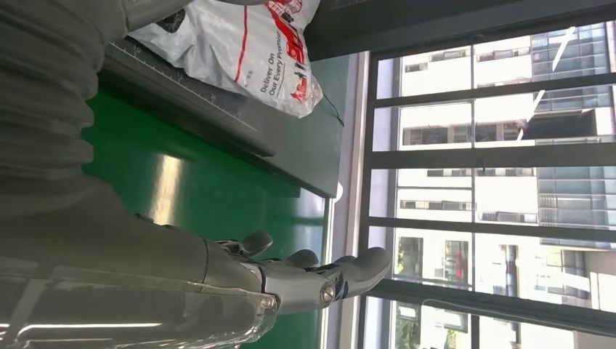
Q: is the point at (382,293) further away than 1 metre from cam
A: Yep
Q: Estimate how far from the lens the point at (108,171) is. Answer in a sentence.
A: Relative to the camera, the point at (108,171) sits at a depth of 19.8 centimetres.
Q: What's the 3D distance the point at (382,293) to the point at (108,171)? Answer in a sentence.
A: The Euclidean distance from the point at (382,293) to the point at (108,171) measures 251.2 centimetres.
